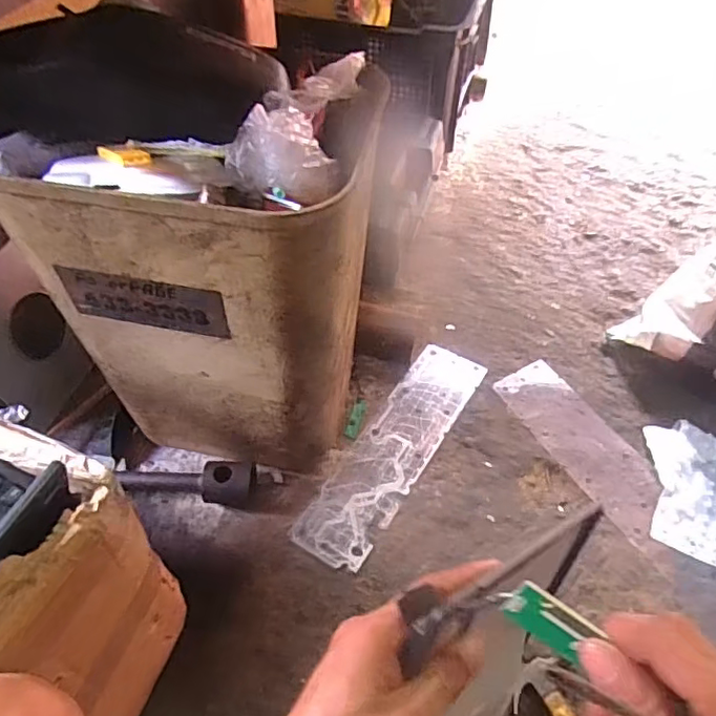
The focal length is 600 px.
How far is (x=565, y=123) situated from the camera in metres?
1.464

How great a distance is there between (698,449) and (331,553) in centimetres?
59.0

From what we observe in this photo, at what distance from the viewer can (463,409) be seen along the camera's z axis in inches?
38.46

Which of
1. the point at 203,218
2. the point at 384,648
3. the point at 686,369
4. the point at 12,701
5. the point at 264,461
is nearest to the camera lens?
the point at 384,648

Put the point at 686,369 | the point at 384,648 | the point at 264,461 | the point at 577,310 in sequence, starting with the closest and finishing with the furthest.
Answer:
the point at 384,648
the point at 264,461
the point at 686,369
the point at 577,310

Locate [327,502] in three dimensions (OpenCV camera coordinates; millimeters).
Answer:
(-45, 208, 869)

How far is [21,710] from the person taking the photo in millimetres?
343

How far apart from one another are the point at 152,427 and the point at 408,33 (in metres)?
0.861

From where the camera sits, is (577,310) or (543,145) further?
(543,145)

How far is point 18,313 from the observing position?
0.873 m

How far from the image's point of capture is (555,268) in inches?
45.91

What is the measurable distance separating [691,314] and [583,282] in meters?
0.222

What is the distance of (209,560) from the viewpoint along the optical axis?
0.820 metres

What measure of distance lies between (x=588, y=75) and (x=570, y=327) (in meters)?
0.931

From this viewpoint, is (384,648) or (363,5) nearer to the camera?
(384,648)

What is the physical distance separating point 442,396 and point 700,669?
775 millimetres

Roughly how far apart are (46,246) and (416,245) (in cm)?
76.6

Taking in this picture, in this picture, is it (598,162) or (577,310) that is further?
(598,162)

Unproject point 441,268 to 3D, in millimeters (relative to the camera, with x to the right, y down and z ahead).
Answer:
(162, -174, 1169)

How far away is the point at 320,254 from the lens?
1.736 ft

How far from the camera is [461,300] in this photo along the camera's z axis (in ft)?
3.674

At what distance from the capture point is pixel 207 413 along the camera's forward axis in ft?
2.550

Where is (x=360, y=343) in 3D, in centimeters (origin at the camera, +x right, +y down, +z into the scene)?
(0.4, -2.4, 102.5)
